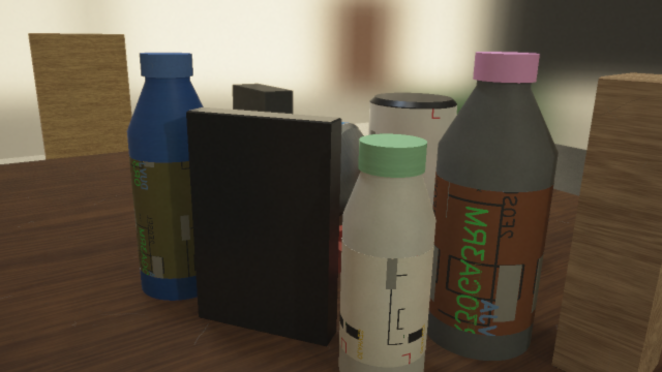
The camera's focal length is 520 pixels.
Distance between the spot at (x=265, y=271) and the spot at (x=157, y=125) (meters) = 0.10
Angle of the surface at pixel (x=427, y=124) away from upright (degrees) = 0
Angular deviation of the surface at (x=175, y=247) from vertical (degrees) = 0
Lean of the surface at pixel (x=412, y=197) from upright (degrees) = 20
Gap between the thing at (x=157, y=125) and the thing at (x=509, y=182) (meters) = 0.14
